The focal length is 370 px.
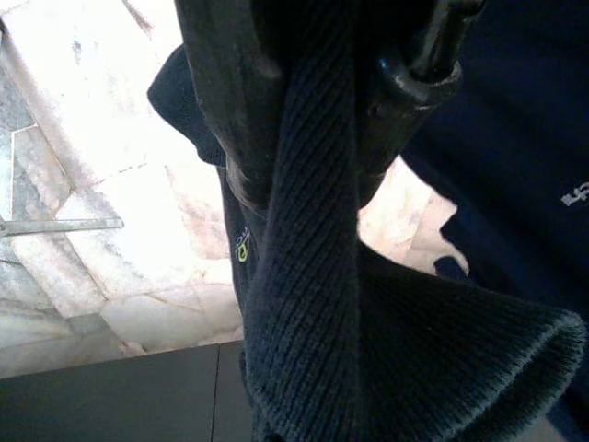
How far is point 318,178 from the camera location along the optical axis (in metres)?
0.054

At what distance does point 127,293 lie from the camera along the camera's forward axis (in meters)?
0.948

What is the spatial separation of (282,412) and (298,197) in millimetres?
32

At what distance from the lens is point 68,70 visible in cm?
65.6

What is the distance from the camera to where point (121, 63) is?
0.656m

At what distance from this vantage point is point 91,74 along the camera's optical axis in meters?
0.662

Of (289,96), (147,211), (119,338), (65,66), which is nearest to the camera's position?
(289,96)

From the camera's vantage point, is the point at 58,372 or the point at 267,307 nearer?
the point at 267,307

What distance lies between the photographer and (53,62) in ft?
2.120

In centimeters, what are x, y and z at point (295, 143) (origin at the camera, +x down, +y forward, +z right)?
(-1.2, 5.4, 0.0)

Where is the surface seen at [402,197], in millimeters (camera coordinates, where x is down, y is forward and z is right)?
(-71, 876, 257)

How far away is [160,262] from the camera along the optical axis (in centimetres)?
90.8

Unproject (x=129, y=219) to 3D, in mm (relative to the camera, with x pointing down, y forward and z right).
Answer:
(-17, 834, -376)

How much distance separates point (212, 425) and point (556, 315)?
62.9 cm

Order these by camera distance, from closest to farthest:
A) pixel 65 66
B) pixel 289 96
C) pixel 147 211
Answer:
1. pixel 289 96
2. pixel 65 66
3. pixel 147 211

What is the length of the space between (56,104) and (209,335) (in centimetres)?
69.3

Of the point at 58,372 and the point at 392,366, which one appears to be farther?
the point at 58,372

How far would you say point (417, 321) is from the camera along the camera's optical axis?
68 mm

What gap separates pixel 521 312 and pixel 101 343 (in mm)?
1180

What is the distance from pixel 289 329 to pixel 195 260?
2.936ft

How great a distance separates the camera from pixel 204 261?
3.013ft

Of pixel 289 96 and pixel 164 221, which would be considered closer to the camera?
pixel 289 96

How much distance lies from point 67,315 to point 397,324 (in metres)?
1.114
